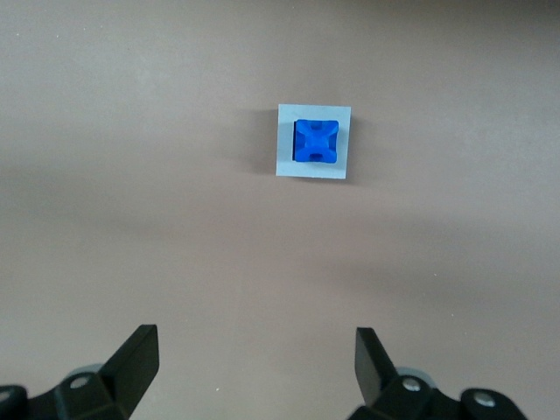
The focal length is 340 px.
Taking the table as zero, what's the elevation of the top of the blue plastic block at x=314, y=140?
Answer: About 15 centimeters.
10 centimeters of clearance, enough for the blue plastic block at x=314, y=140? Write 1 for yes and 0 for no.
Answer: 1
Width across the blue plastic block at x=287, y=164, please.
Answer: About 9 centimeters.
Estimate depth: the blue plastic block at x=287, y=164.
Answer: About 44 centimeters.
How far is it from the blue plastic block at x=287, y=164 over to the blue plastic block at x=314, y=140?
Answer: About 8 centimeters.
